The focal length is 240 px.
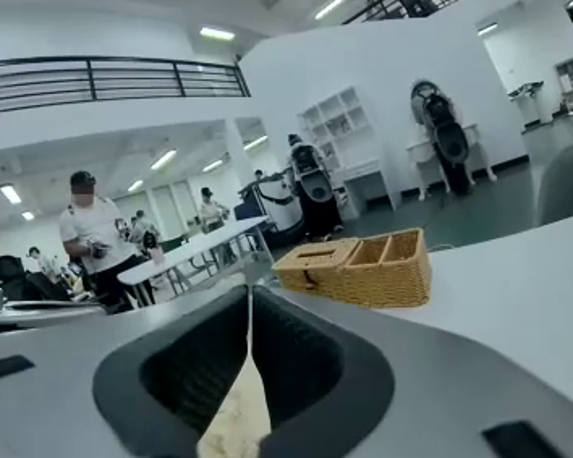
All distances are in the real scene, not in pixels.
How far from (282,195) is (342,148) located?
4.151 feet

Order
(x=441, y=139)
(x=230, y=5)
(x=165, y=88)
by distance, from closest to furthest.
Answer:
(x=441, y=139) < (x=165, y=88) < (x=230, y=5)

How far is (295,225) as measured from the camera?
3671 millimetres

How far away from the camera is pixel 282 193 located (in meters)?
3.66

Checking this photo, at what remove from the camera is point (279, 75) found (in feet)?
12.73

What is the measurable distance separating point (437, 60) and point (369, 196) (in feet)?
7.65

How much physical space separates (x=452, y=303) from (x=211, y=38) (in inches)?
297.61

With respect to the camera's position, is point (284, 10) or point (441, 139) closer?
point (441, 139)

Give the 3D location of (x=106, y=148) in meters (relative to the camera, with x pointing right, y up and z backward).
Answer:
(-2.784, 1.135, -3.004)

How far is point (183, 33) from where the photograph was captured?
12.138 ft

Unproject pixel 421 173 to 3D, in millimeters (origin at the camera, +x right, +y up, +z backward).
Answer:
(1870, 678, -3132)

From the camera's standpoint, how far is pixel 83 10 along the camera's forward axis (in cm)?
214.0

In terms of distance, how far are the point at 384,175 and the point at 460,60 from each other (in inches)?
75.73

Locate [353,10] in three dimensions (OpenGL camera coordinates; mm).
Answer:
(2420, 6738, -5747)

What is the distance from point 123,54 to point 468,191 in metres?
5.45

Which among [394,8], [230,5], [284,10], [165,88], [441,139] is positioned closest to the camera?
[441,139]

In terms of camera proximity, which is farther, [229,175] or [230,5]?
[229,175]

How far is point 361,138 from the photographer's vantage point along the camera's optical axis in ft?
11.63

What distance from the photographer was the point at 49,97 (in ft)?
6.57

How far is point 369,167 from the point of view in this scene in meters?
3.33

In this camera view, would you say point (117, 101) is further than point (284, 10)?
No

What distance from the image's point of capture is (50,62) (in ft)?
6.07

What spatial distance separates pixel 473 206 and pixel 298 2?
7484 millimetres
